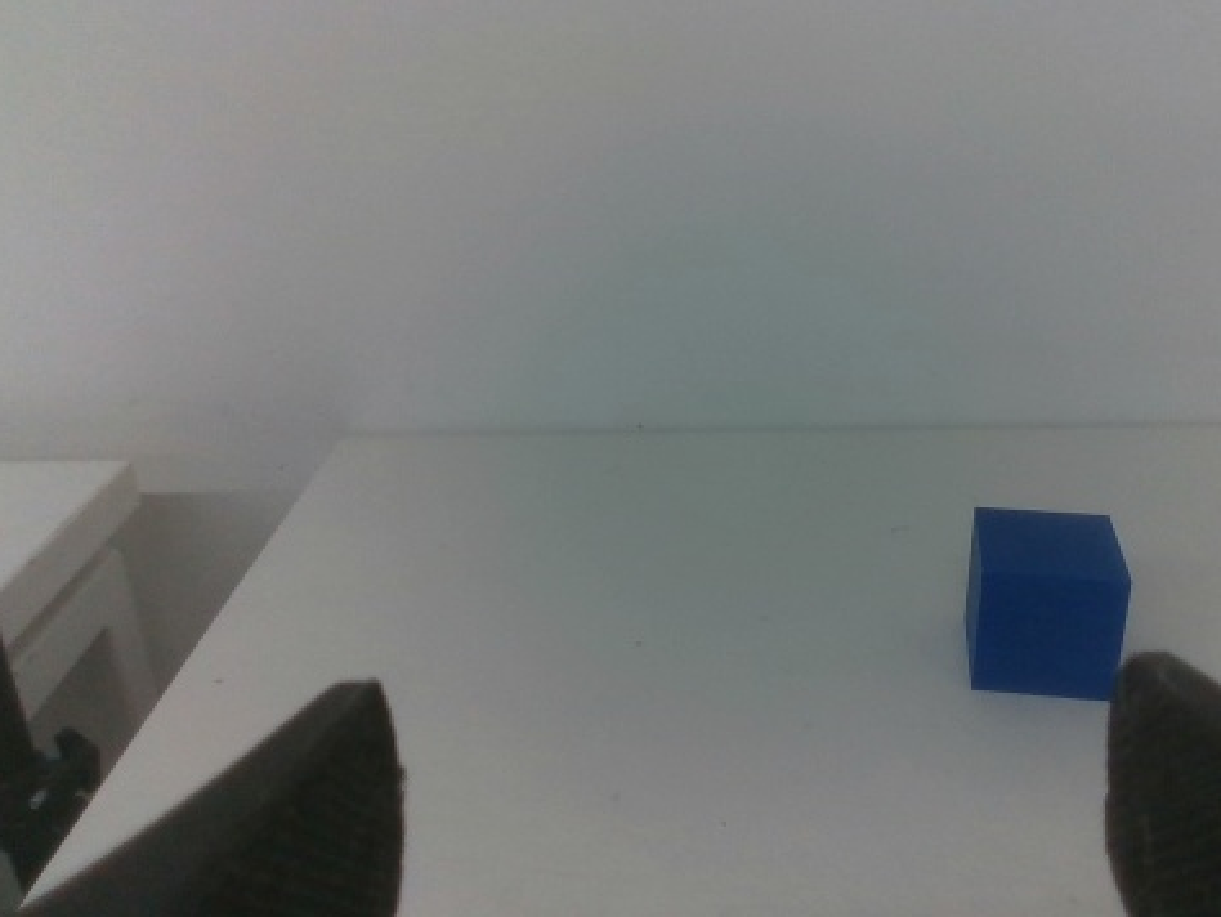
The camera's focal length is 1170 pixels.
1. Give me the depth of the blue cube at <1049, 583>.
406 millimeters
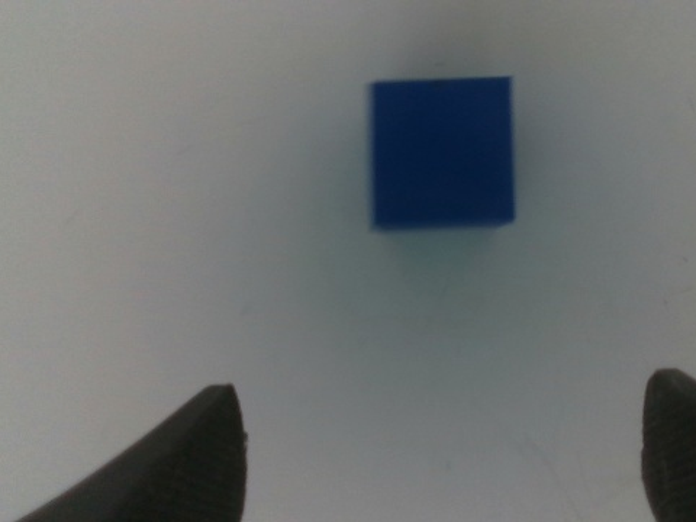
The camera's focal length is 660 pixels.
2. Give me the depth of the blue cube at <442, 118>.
233 millimeters
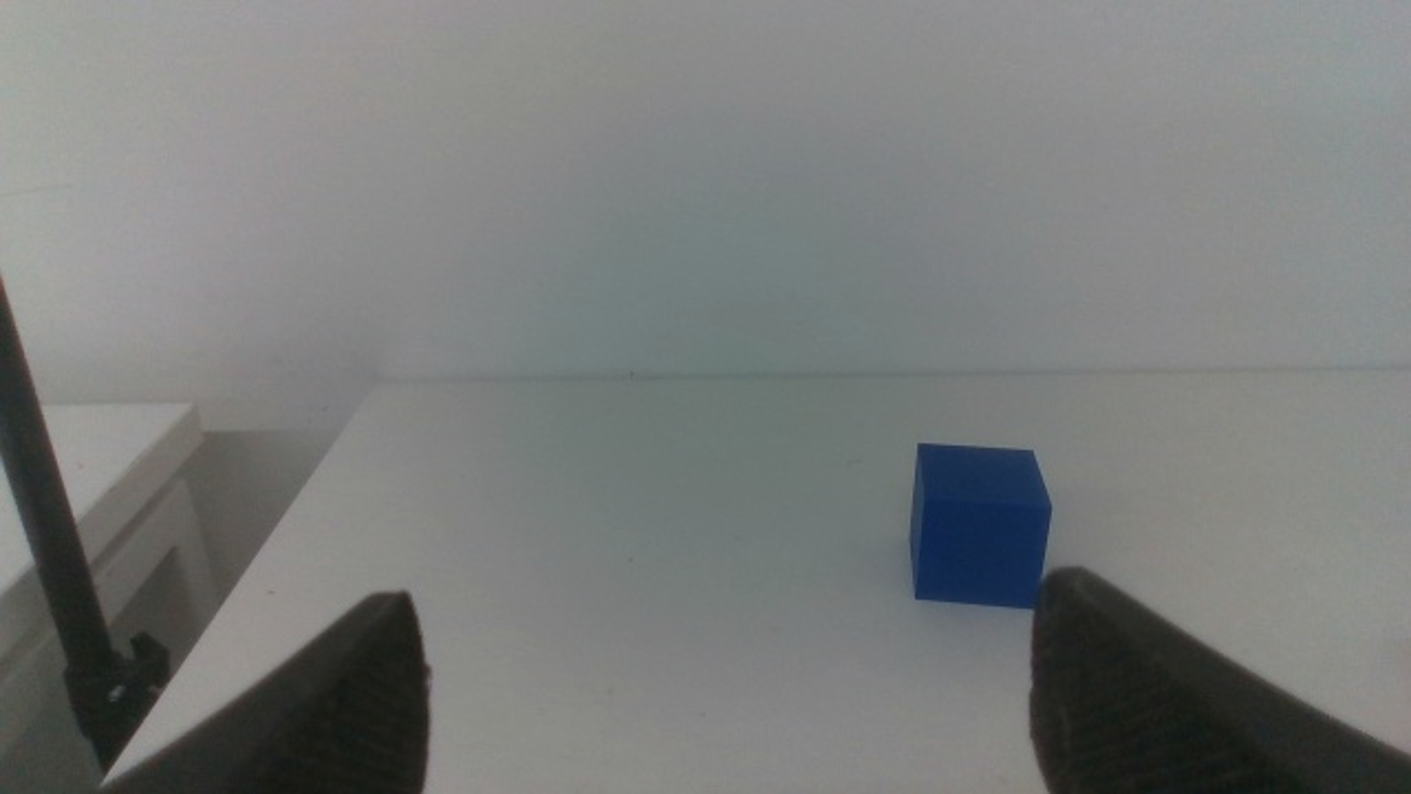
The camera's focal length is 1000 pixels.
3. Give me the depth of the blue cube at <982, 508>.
406 millimeters
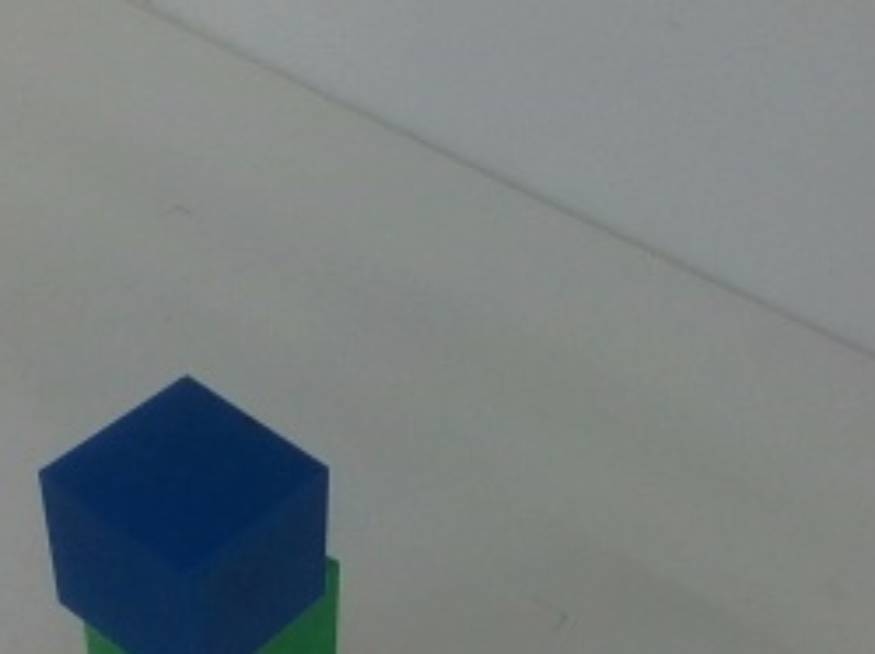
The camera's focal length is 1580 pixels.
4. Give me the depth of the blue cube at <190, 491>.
396 millimeters
